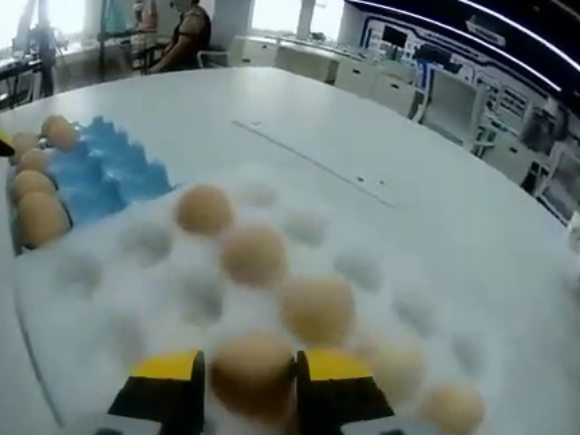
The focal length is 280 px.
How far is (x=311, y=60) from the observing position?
10.870 feet

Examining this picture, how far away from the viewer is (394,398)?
116 mm

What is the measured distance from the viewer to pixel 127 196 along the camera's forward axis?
0.675 ft

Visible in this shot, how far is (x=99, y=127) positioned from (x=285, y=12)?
6195 mm

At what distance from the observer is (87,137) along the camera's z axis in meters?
0.247

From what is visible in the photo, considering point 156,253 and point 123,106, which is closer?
point 156,253

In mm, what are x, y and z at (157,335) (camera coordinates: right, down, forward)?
(-65, 60, 122)

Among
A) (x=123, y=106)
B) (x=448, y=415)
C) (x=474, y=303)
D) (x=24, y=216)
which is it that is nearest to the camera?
(x=448, y=415)

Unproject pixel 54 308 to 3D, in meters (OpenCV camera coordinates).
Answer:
(-0.130, 0.052, 0.111)

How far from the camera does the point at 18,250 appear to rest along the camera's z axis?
0.155 metres

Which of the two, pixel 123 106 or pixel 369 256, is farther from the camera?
pixel 123 106

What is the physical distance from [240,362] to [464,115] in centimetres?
188.9

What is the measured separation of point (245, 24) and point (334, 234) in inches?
192.18

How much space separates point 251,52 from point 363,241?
11.494ft

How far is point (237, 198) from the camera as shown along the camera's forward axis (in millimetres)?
226

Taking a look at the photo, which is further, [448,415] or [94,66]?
[94,66]

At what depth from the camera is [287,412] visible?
0.105 meters

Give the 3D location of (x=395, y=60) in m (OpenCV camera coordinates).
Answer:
(2.305, -3.217, 4.939)

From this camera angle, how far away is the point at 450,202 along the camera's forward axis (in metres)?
0.398

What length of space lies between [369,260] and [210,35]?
7.745ft

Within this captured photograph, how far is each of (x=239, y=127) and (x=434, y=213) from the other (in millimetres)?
323

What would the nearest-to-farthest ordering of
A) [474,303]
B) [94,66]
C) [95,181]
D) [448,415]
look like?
[448,415] → [95,181] → [474,303] → [94,66]

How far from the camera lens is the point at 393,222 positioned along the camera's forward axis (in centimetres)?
31.0
